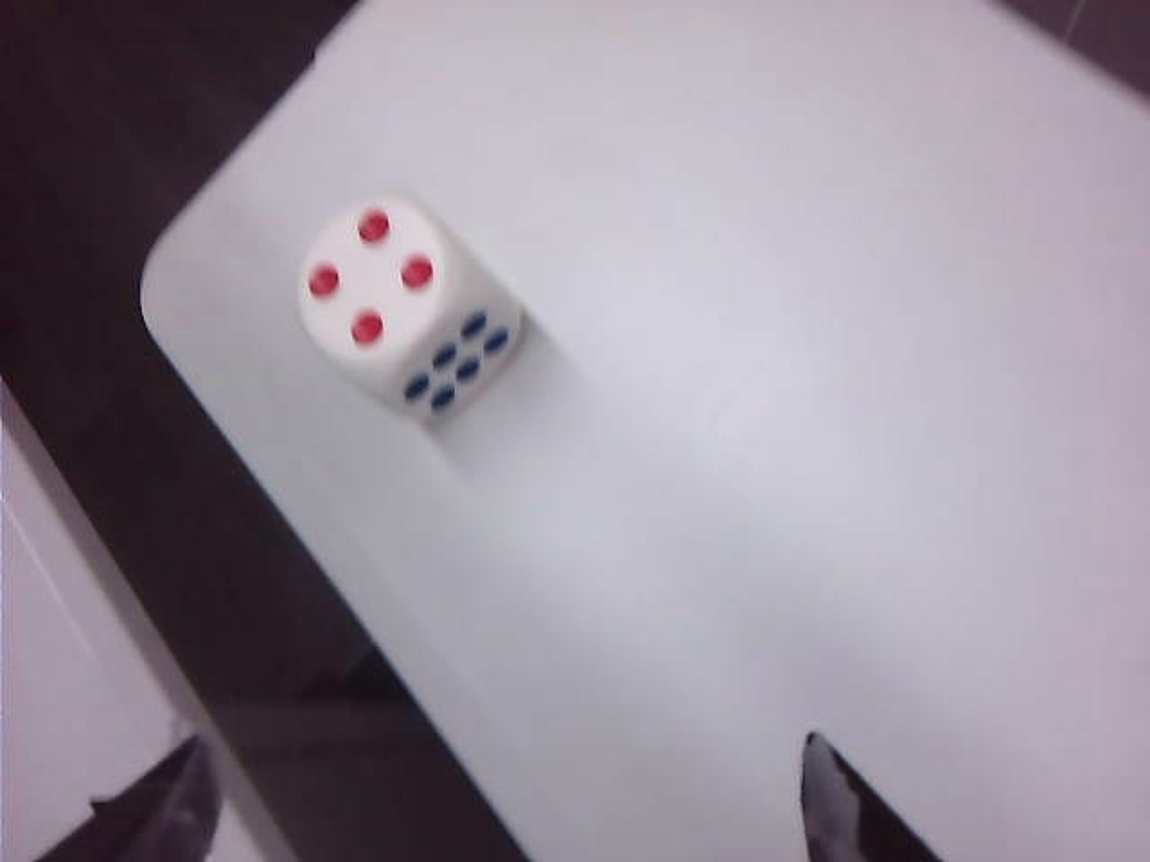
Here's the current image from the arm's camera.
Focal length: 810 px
> What's the actual width across the dice @ (403,302)?
A) 2.1 cm
B) 1.1 cm
C) 4.0 cm
D) 7.7 cm
D)
> Figure out the length of the dice @ (403,302).
A) 24.1 cm
B) 11.1 cm
C) 52.0 cm
D) 112.5 cm
B)
> Distance of the table @ (809,358) from the lens?
A) 4.4 cm
B) 40.1 cm
C) 9.2 cm
D) 19.2 cm
B)
